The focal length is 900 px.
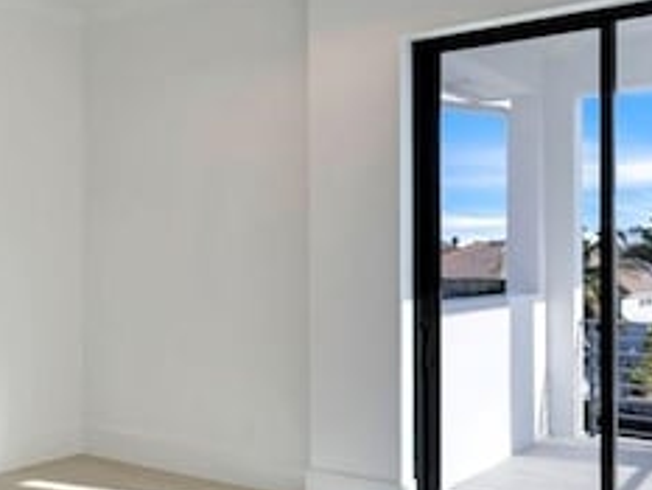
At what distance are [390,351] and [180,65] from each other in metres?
2.11

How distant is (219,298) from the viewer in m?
5.07

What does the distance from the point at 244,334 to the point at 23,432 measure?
1.51m

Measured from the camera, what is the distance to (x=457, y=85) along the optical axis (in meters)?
5.27

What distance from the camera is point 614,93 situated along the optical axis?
13.2ft

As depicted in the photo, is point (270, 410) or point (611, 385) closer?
point (611, 385)

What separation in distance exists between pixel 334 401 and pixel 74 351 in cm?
193

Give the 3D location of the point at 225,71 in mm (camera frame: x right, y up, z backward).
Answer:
(-585, 974, -5044)

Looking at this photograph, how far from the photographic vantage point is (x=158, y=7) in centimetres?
529

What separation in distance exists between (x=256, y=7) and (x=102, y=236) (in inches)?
68.1

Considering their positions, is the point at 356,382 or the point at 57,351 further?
the point at 57,351

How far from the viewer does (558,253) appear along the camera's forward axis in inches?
240

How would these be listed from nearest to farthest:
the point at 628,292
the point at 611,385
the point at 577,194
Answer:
the point at 611,385 → the point at 628,292 → the point at 577,194

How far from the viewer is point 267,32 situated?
490 centimetres

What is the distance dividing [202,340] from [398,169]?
1569mm

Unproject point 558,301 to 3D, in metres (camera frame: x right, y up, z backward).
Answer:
(1.49, -0.37, -6.11)

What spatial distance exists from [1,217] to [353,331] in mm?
2201

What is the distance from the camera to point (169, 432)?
522cm

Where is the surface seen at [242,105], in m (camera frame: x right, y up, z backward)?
(-0.48, 0.78, -4.99)

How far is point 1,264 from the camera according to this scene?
5.07 metres

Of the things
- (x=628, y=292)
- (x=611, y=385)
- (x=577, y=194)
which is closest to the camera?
(x=611, y=385)

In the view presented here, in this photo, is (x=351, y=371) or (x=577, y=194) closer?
(x=351, y=371)

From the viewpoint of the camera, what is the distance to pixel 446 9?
426cm
